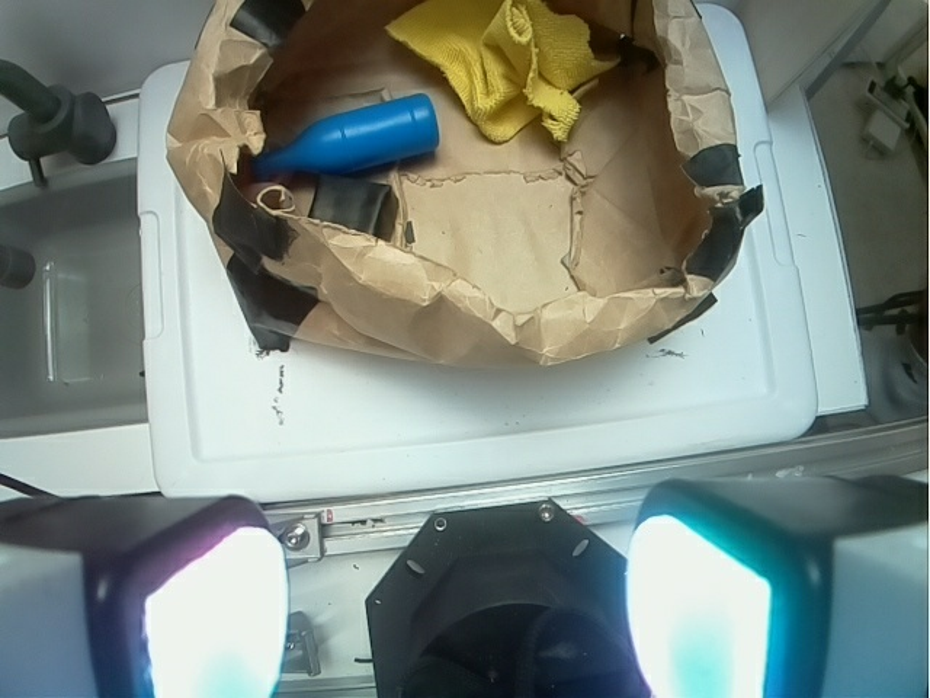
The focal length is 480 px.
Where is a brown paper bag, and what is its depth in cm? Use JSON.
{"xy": [534, 250], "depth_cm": 29.3}
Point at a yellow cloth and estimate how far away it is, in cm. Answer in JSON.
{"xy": [512, 57], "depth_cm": 25.3}
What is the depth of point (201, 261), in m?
0.299
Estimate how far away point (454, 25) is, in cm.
27.8
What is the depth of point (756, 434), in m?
0.283
